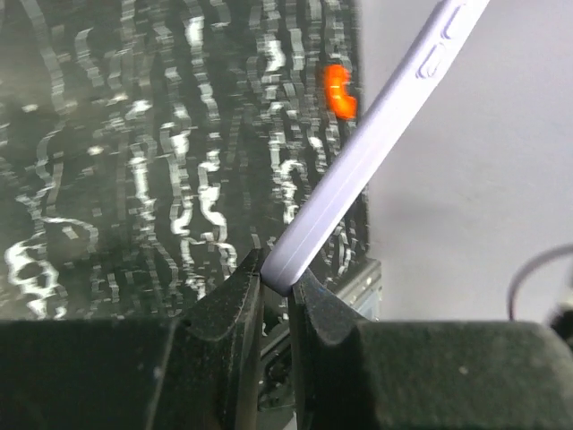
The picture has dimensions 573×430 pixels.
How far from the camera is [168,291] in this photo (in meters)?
0.33

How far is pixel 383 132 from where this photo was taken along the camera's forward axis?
0.10 metres

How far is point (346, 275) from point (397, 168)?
22.1cm

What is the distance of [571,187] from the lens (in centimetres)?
50.5

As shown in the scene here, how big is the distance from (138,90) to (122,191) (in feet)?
0.28

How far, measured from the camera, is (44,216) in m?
0.24

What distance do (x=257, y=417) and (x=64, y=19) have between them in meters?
0.47

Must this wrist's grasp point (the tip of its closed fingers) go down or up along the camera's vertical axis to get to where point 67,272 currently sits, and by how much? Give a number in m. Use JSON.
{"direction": "down", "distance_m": 0.022}

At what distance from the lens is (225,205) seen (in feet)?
1.25

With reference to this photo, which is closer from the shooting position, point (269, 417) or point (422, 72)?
point (422, 72)

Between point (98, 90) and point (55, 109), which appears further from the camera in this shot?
point (98, 90)

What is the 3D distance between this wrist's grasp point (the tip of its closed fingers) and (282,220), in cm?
31.9

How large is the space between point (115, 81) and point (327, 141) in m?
0.34

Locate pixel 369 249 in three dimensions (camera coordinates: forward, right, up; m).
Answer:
(0.718, 0.183, -0.065)

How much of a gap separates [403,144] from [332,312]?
61.4cm

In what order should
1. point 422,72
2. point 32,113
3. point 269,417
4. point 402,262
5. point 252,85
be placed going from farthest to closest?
point 402,262
point 269,417
point 252,85
point 32,113
point 422,72

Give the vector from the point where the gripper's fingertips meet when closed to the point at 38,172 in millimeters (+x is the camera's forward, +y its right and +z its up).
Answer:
(88, -164, 49)

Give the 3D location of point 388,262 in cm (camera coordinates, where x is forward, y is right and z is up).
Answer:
(73.0, 22.5, -9.2)

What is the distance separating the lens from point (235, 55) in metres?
0.38

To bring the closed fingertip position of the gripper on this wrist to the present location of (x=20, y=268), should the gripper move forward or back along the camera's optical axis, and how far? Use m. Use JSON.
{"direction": "forward", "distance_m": 0.083}

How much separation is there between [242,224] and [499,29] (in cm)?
47.5

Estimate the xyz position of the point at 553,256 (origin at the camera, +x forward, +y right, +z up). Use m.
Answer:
(0.546, 0.432, -0.061)

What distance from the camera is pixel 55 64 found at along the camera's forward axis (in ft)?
0.79

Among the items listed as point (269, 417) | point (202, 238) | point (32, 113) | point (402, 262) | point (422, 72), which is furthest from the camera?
point (402, 262)

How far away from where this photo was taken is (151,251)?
0.31 meters

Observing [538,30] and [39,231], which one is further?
[538,30]

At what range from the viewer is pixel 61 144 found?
24.8cm
